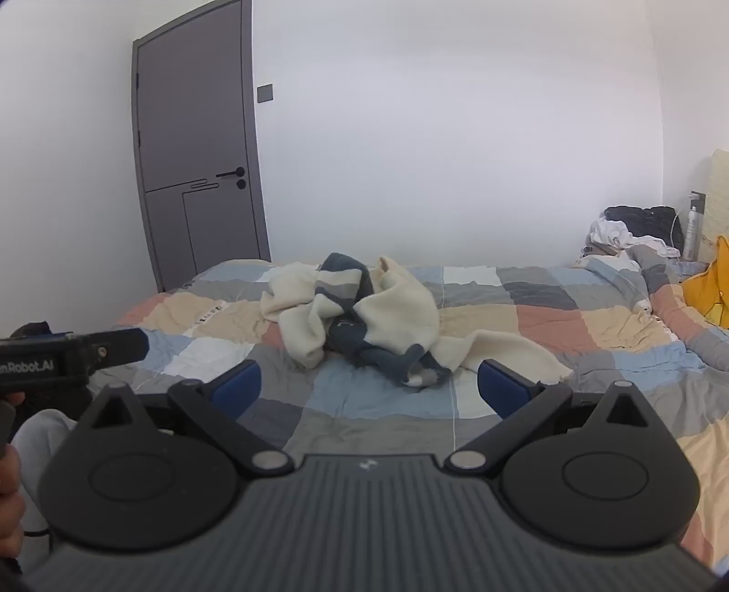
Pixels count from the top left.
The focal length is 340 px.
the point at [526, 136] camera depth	4.2 ft
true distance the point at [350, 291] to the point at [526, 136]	3.7 ft
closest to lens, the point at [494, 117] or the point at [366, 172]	The point at [494, 117]
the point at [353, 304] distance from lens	2.3 ft
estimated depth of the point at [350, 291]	2.3 ft
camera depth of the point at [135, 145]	5.5 ft
